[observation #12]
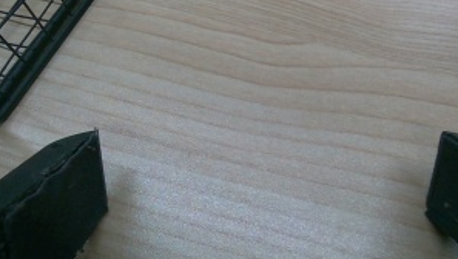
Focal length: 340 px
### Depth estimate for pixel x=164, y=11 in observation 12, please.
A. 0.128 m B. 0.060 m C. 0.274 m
A

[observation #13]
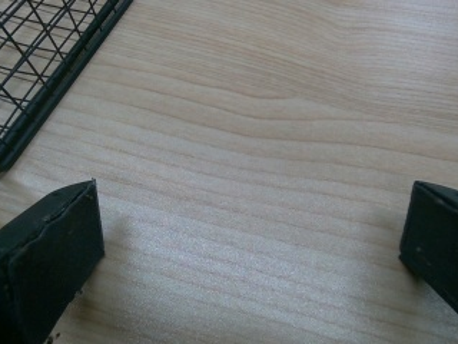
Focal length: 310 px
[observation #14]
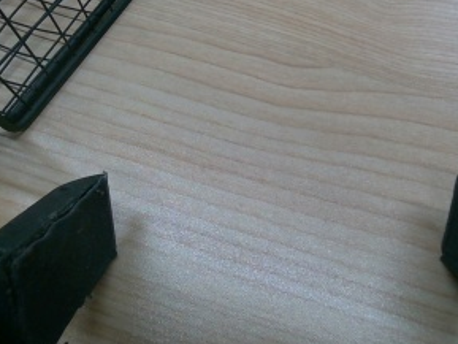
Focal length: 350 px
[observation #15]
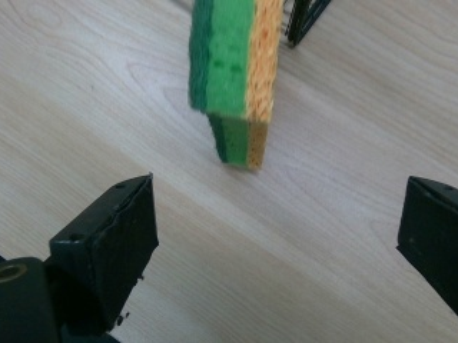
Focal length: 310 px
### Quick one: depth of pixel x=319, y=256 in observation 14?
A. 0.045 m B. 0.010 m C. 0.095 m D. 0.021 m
C

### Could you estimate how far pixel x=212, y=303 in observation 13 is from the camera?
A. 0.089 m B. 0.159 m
A

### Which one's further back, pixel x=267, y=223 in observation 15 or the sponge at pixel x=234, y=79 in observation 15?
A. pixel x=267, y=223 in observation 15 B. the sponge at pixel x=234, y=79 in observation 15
A

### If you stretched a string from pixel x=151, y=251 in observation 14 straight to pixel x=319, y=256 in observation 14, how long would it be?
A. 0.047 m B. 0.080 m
A

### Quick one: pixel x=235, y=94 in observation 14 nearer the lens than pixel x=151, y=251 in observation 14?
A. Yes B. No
B

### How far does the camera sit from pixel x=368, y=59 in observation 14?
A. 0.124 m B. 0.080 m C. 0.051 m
A

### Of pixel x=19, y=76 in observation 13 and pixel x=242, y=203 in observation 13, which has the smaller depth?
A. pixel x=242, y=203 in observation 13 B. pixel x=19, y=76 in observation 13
A

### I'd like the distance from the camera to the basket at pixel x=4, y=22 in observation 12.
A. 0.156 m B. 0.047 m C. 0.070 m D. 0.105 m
D

